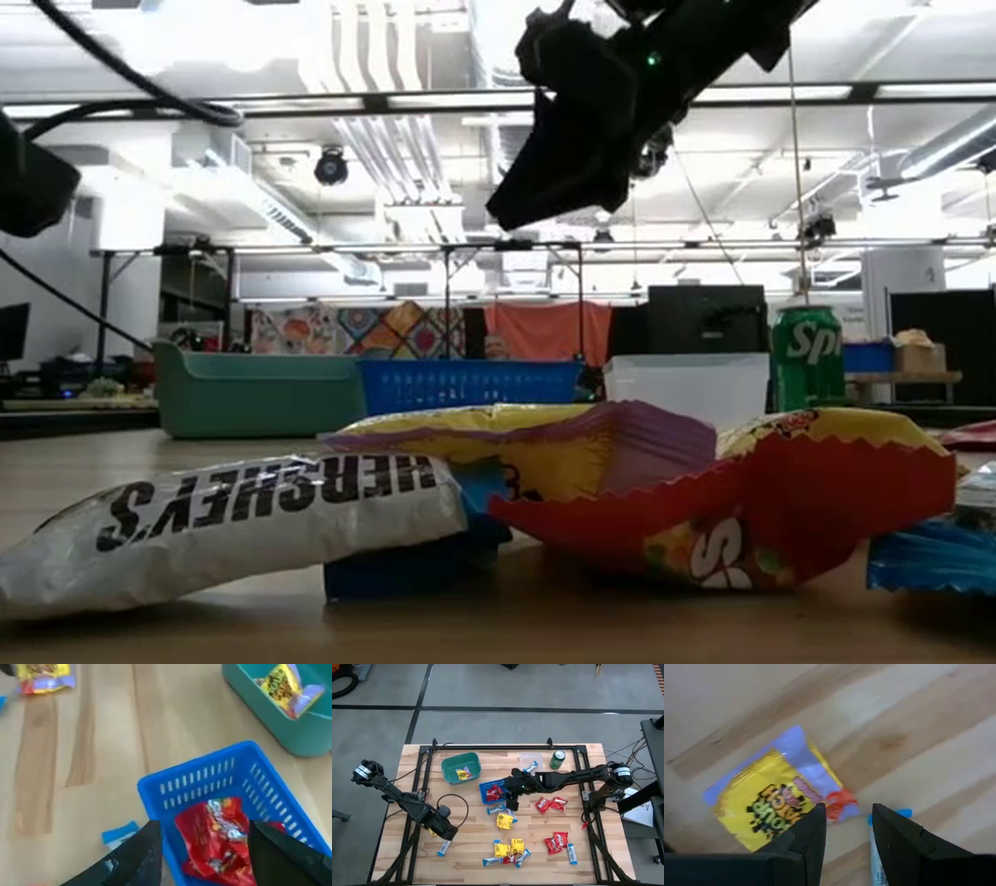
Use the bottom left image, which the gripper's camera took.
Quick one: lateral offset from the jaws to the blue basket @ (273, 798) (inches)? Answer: 2.6 right
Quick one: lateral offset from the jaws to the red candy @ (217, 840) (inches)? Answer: 0.6 right
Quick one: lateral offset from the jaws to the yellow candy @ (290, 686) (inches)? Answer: 4.5 right
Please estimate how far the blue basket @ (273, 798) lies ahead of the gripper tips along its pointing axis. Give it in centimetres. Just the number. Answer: 12.8
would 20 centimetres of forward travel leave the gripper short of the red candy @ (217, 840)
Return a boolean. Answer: false
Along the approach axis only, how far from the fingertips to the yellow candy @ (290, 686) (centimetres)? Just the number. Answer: 25.9
